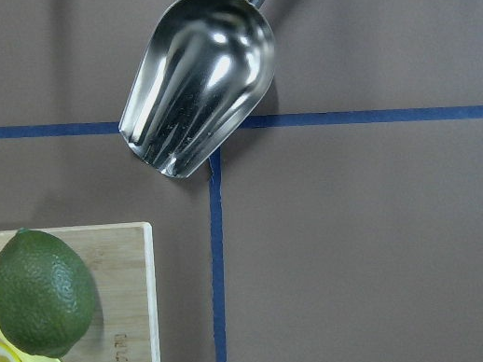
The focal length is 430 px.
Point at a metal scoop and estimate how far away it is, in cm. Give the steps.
Pixel: (197, 92)
Opposite edges: (158, 22), (272, 79)
Span in pixels = √((272 − 158)² + (79 − 22)²) = 127 px
Real span ≈ 9.6 cm
Depth = focal length × real span / span in pixels = 430 × 9.6 / 127 = 32.5 cm
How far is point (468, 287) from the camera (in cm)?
34.2
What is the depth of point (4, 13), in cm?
37.7
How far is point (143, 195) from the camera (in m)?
0.362
